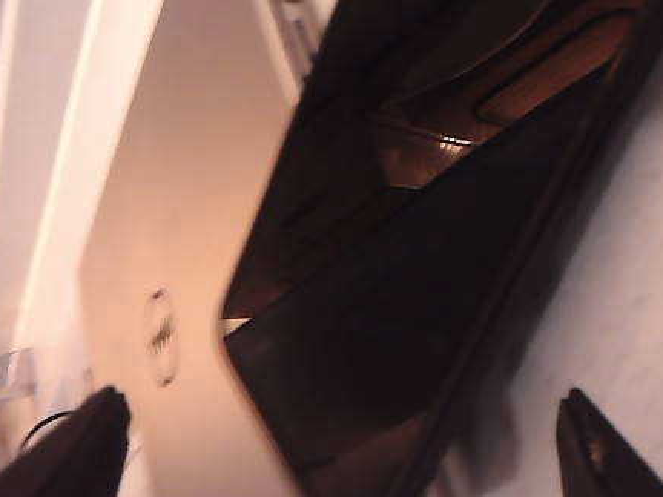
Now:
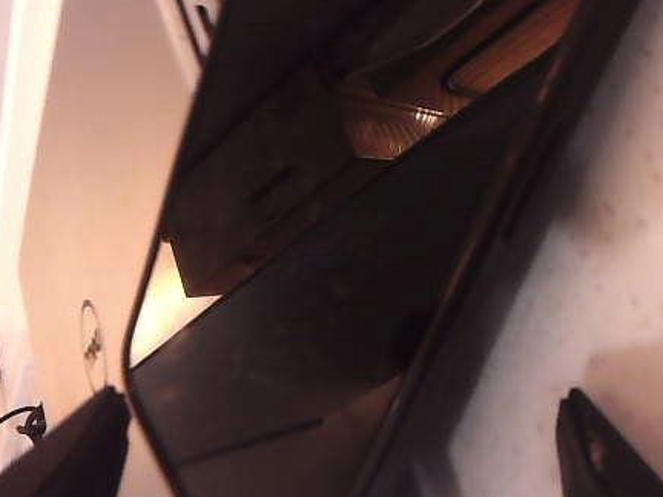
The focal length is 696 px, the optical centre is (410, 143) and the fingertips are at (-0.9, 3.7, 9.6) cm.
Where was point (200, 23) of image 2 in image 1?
[297, 36]
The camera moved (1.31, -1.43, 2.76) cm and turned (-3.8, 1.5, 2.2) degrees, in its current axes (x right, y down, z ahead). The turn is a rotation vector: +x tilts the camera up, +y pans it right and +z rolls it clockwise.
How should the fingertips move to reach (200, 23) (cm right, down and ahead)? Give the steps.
Same point in image 1: (297, 36)
Lens distortion: small
Without the rotation = (297, 36) rotated by (3.8, -1.5, -2.2) degrees = (272, -8)
Shift in x = 272 - 200 = 72 px
Pixels from centre = 272 - 410 = -138 px
Depth = (focal length * move right - pixels from centre * move ahead) / shift = (696 * 1.31 - (-138) * 2.76) / 72 = (911.76 - (-380.88)) / 72 = 1292.64 / 72 = 18.0 cm
Right of the camera = (x - centre x) * depth / focal length = (200 - 410) * 18.0 / 696 = -5.4 cm
Down from the camera = (y - centre y) * depth / focal length = (23 - 143) * 18.0 / 696 = -3.1 cm
Offset = (right, down, depth) - fingertips = (-5.4, -3.1, 18.0) - (-0.9, 3.7, 9.6) = (-4.5, -6.8, 8.4) cm
If I closed now, would that point be between the fingertips? no
